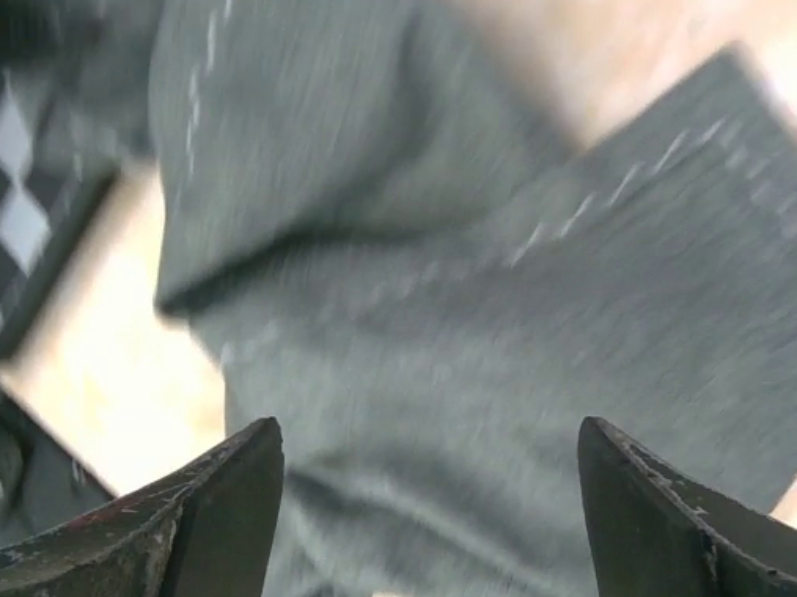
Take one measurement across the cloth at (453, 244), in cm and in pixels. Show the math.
Actual size ≈ 23.8 cm
Edge pixels: (206, 346), (771, 115)
Size in the image = √((771 - 206)² + (346 - 115)²) = 610 px
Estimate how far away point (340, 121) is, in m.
0.26
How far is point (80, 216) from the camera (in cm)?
37.7
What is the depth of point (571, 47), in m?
0.27
